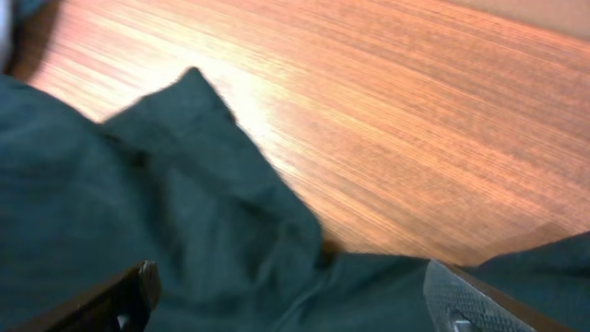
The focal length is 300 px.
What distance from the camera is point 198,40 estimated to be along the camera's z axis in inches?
12.61

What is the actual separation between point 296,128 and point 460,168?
0.437ft

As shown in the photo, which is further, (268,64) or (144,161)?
(268,64)

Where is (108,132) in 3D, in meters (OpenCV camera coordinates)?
(-0.175, -0.031, 0.283)

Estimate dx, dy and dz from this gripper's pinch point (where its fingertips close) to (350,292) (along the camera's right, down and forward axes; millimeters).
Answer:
(40, 52, 107)

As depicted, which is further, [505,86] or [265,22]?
[265,22]

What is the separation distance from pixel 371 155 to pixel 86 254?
0.798 feet

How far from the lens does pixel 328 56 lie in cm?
28.8

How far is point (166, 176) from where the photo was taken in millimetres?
256

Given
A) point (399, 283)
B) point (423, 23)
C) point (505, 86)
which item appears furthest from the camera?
point (423, 23)

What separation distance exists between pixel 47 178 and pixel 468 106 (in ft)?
1.223

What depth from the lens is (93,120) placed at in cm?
29.2

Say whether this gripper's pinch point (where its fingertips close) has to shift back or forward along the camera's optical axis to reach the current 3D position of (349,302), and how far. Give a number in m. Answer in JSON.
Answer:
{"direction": "forward", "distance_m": 0.104}

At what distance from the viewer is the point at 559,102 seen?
23.8 centimetres

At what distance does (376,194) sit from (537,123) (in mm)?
141

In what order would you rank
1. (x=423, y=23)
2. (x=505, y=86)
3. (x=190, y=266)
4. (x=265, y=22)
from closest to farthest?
(x=190, y=266)
(x=505, y=86)
(x=423, y=23)
(x=265, y=22)

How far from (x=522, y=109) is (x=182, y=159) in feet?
0.940

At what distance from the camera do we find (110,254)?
0.236 metres

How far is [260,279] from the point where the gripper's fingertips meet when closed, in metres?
0.127

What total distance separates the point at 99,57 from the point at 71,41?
0.176 ft

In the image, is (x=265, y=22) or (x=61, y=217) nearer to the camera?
(x=61, y=217)

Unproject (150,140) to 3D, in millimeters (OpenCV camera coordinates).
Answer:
(-130, -22, 273)

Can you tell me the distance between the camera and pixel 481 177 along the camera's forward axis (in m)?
0.222

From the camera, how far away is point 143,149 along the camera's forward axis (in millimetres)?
271

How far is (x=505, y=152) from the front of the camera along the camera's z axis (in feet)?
0.746

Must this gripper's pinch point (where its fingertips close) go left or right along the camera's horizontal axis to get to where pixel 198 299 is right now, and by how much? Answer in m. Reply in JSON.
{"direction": "left", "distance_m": 0.066}

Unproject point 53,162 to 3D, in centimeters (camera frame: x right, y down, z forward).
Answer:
(-21.8, -0.2, 27.1)
